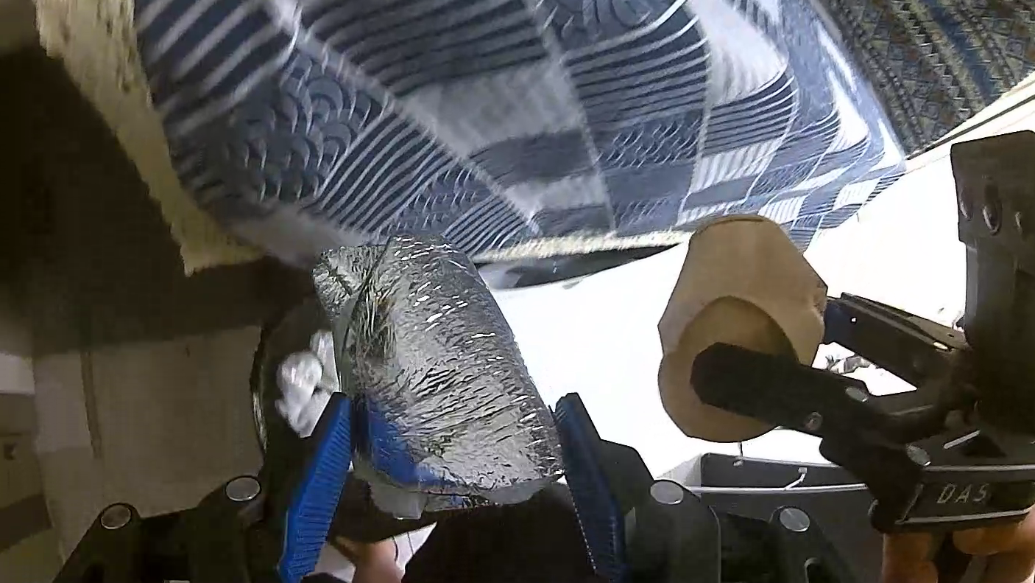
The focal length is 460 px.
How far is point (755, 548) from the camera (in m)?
0.06
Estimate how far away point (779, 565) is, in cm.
5.1
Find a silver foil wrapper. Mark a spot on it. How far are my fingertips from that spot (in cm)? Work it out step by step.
Where the fingertips would meet: pixel (457, 408), depth ≈ 13.1 cm
Silver foil wrapper: pixel (462, 431), depth ≈ 10.0 cm
Ahead = object depth - fingertip depth = 10.0 - 13.1 = -3.1 cm
Right of the fingertips ≈ 0.1 cm
Down from the fingertips ≈ -0.3 cm
Straight-line distance = √(ahead² + right² + down²) = √((-3.1)² + 0.1² + (-0.3)²) = 3.1 cm
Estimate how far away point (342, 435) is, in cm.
9.9
